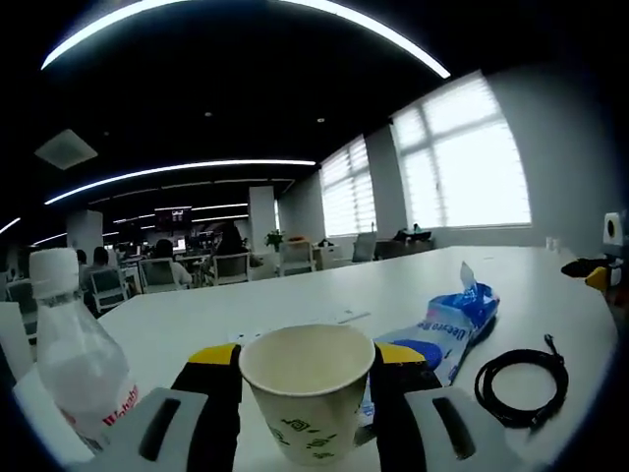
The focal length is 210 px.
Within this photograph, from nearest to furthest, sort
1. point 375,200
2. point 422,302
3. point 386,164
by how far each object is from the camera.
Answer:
point 422,302
point 386,164
point 375,200

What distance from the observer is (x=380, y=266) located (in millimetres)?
975

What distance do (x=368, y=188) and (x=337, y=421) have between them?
365.9cm

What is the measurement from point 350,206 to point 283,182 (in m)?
2.39

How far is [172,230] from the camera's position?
2771 millimetres

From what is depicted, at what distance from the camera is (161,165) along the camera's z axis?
3.15 m

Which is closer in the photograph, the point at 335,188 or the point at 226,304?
the point at 226,304

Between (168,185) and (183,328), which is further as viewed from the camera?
(168,185)

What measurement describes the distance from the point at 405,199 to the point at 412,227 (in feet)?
1.34

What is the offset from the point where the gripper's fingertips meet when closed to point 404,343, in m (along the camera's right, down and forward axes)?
(0.129, 0.076, 0.115)

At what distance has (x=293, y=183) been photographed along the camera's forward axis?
19.024 ft

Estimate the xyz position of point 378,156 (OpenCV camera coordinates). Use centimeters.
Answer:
(109.6, -149.4, 298.9)

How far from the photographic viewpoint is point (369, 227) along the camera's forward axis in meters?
3.51

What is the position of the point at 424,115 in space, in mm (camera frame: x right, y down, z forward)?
(1508, -1785, 2034)

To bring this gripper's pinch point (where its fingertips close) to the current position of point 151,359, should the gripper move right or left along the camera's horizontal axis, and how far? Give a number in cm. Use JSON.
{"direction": "left", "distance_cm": 26.3}

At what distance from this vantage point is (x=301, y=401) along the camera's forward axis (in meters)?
0.07

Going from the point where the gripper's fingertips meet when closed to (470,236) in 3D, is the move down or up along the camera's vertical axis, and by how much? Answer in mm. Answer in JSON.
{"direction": "up", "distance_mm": 195}

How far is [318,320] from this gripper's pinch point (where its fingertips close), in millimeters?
307

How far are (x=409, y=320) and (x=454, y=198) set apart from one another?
2281mm

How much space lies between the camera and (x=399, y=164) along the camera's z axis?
2627mm

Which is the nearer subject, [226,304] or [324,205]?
[226,304]

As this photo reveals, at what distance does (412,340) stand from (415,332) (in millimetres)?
27

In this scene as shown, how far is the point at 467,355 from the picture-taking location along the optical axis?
191 millimetres

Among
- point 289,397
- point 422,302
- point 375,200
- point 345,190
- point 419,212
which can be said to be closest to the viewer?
point 289,397

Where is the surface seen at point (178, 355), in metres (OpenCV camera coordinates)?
(-0.222, 0.177, 0.263)

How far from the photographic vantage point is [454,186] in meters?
1.90

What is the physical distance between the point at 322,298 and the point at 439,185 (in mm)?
2360
